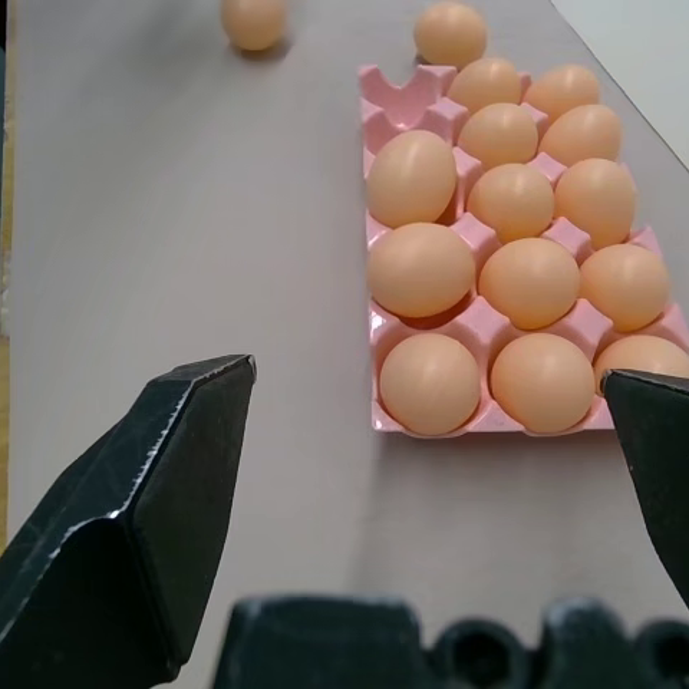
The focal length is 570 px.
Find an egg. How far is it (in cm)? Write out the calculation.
Position in the image: (429, 373)
Opposite edges: (429, 333), (429, 435)
Span in the image = 435 - 333 = 102 px
Physical span ≈ 3.9 cm
Distance = focal length × physical span / span in the image = 570 × 3.9 / 102 = 21.8 cm
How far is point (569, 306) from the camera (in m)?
0.24
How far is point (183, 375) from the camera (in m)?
0.08
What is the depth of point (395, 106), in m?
0.34
